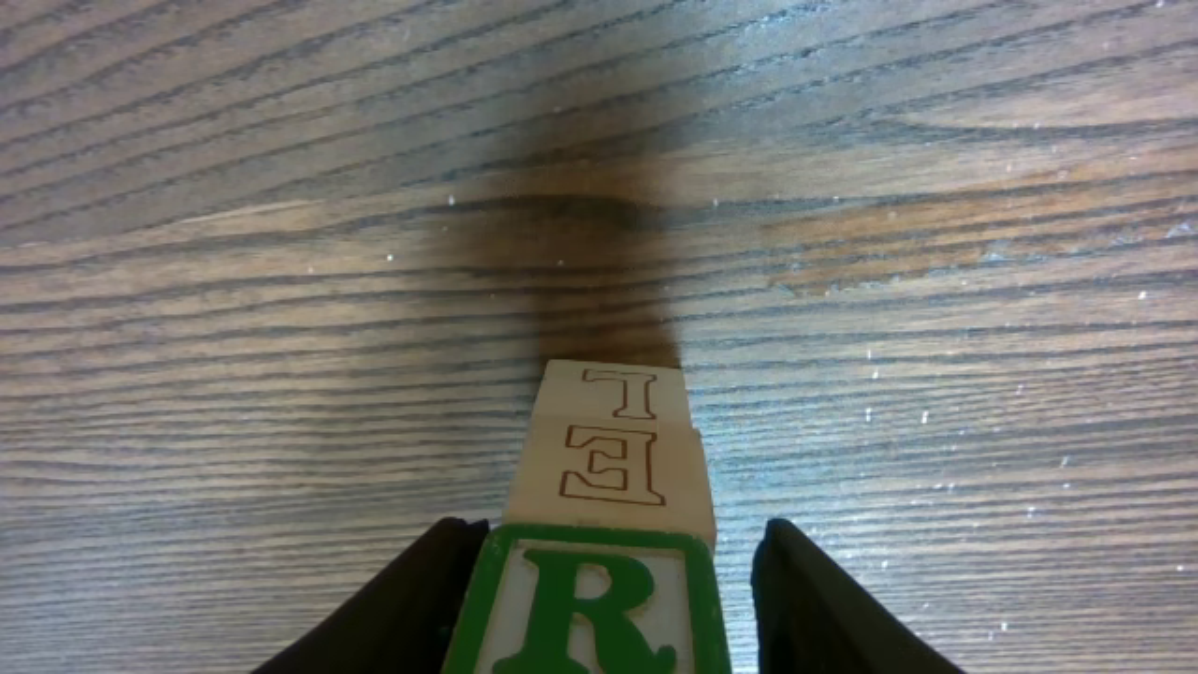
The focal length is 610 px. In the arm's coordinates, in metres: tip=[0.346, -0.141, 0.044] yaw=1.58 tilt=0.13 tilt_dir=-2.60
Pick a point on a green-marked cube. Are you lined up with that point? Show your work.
Green-marked cube: pixel (592, 600)
Spot straight below the gripper: (611, 408)
Error right in the picture ~ 0.001 m
Error up in the picture ~ 0.012 m, after correcting for the viewing angle (in raw pixels, the point is below the landing spot)
Picture right, in the arm's axes = (cos(yaw), sin(yaw)) = (cos(1.58), sin(1.58)) = (-0.009, 1.000)
Picture up, in the arm's axes = (-sin(yaw), cos(yaw)) = (-1.000, -0.009)
Move = error right * picture right + error up * picture up = 0.001 * (-0.009, 1.000) + 0.012 * (-1.000, -0.009) = (-0.012, 0.001) m
New position = tip + move = (0.346, -0.141) + (-0.012, 0.001) = (0.334, -0.140) m
Distance to move = sqrt((-0.012)**2 + 0.001**2) = 0.012 m
Lined up (within 0.02 m)? 0.012 < 0.02, so yes
